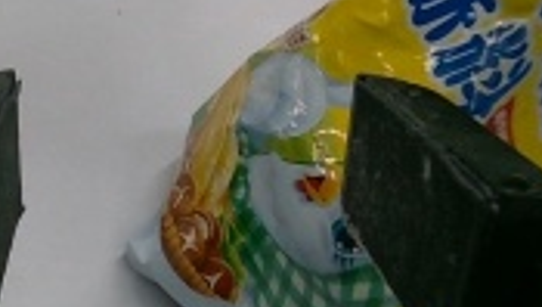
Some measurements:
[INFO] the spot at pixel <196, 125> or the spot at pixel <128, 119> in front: the spot at pixel <196, 125>
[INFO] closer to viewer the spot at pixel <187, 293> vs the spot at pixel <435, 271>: the spot at pixel <435, 271>
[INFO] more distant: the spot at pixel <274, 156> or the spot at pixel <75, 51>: the spot at pixel <75, 51>
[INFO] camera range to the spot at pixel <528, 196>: 7.9 cm
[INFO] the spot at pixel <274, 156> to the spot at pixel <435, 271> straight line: 9.5 cm
